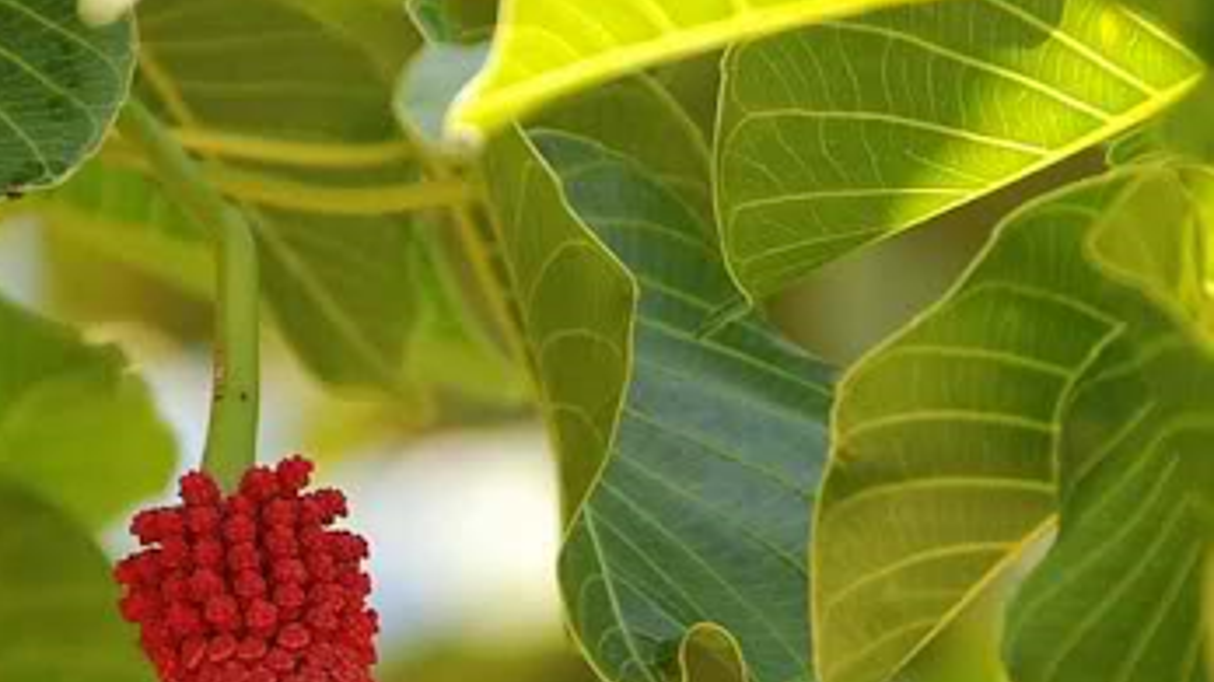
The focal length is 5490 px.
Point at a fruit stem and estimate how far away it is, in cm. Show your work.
Pixel: (225, 295)
Opposite edges: (134, 99), (253, 463)
Size in the image = √((253 − 134)² + (463 − 99)²) = 383 px
Real size ≈ 4.6 cm
Depth = focal length × real size / size in the image = 5490 × 4.6 / 383 = 65.9 cm
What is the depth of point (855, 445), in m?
0.64
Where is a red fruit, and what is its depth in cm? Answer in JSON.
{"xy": [271, 669], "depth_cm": 63.1}
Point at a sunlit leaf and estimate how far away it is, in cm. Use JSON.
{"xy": [949, 449], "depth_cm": 64.3}
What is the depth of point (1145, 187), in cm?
60.6
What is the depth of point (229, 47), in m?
0.78
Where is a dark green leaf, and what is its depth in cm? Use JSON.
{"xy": [694, 463], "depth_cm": 68.6}
